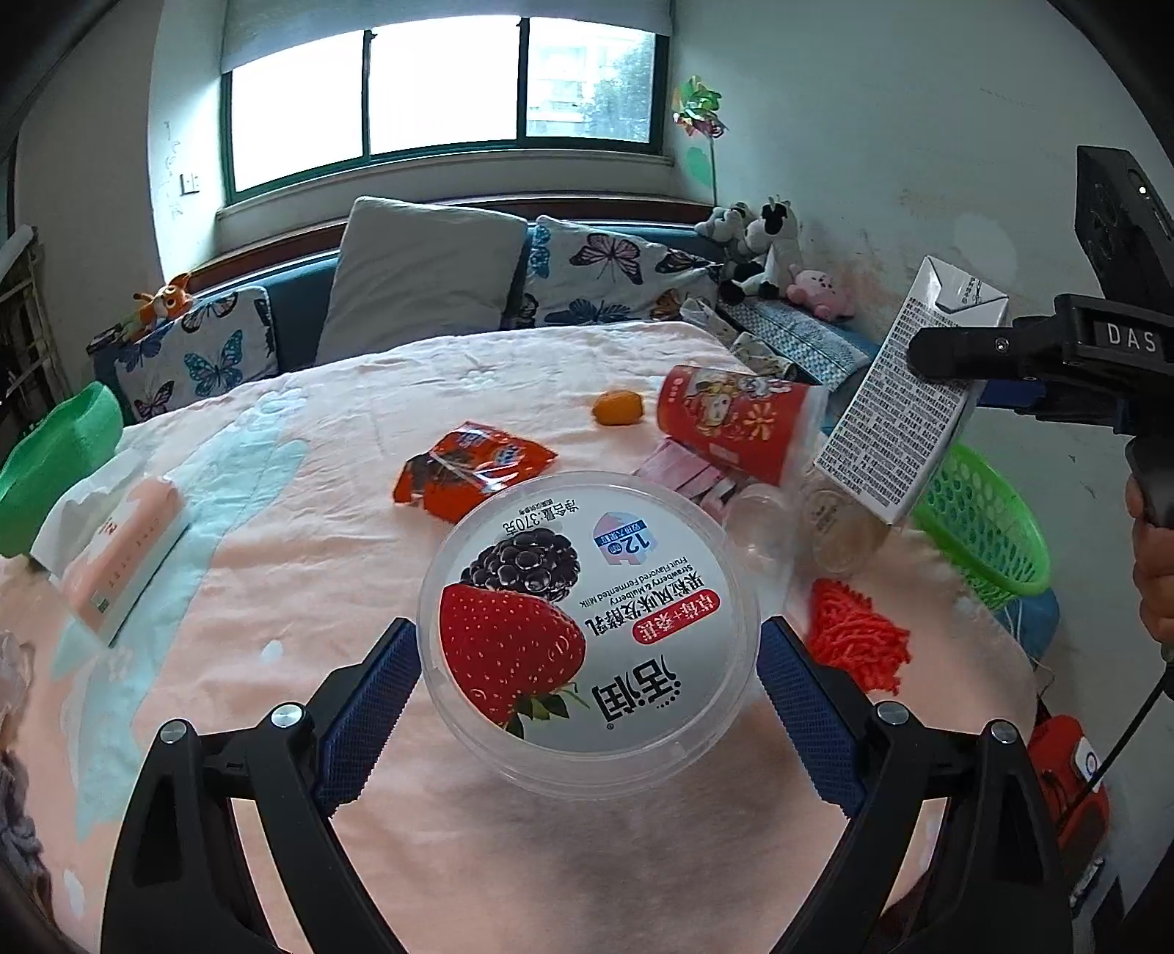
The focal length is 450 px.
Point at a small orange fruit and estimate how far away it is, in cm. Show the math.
Position in the image: (618, 408)
Opposite edges: (592, 408), (644, 408)
Size in the image = 644 - 592 = 52 px
Real size ~ 4.7 cm
Distance from the camera = focal length * real size / size in the image = 450 * 4.7 / 52 = 40.7 cm
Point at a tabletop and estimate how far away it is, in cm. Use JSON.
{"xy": [294, 558], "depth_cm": 27.9}
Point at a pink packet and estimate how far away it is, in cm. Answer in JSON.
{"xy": [679, 474], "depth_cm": 31.3}
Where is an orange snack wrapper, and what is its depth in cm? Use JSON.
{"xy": [470, 470], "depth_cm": 32.8}
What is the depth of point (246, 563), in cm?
27.2
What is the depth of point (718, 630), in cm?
10.6
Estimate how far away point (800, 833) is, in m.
0.158
